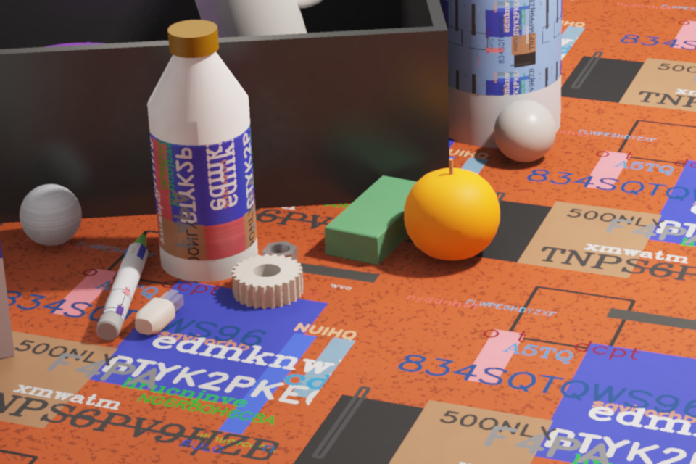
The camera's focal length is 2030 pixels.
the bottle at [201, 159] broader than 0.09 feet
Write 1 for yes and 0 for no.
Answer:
1
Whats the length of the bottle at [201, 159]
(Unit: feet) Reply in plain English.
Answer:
A ruler laid along the bottle at [201, 159] would read about 0.5 feet.
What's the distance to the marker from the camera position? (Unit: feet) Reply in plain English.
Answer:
In camera coordinates, the marker has a depth of 4.0 feet.
